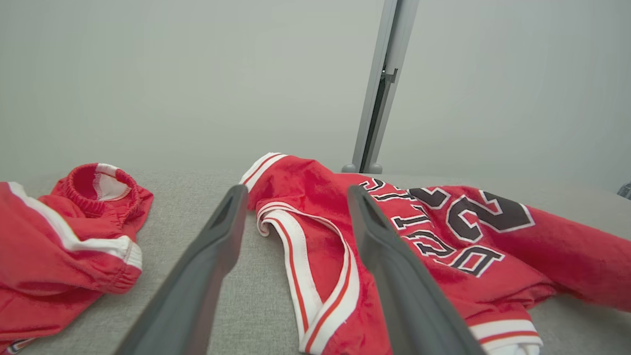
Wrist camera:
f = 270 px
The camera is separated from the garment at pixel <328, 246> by 9.6 inches.
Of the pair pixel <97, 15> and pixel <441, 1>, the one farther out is pixel <441, 1>.
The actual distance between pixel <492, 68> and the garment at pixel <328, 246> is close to 28.2 inches.
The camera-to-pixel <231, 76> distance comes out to 23.5 inches.
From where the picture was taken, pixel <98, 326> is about 6.7 inches away.
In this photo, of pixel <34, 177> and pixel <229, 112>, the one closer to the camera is pixel <34, 177>.
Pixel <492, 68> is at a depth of 27.1 inches.
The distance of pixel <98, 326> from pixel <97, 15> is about 24.2 inches.
